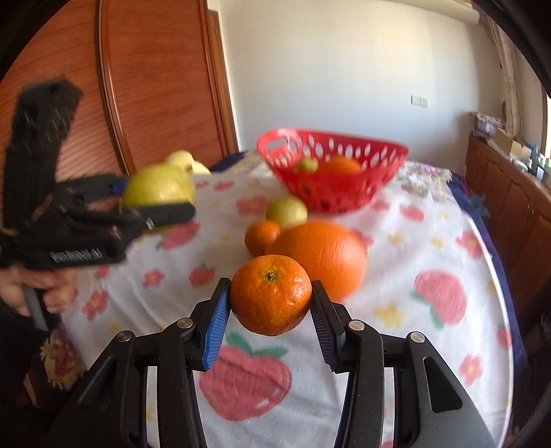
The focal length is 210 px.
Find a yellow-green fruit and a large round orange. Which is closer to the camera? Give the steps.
Yellow-green fruit: at (288, 210), depth ≈ 26.7 cm
Large round orange: at (270, 291), depth ≈ 9.8 cm
Depths: 9.8 < 26.7
Answer: large round orange
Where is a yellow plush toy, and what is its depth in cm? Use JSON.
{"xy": [182, 159], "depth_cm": 73.1}
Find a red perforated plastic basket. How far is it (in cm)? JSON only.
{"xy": [326, 193], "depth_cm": 26.3}
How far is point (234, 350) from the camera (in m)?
0.165
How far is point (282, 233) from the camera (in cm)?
17.8
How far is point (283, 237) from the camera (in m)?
0.171
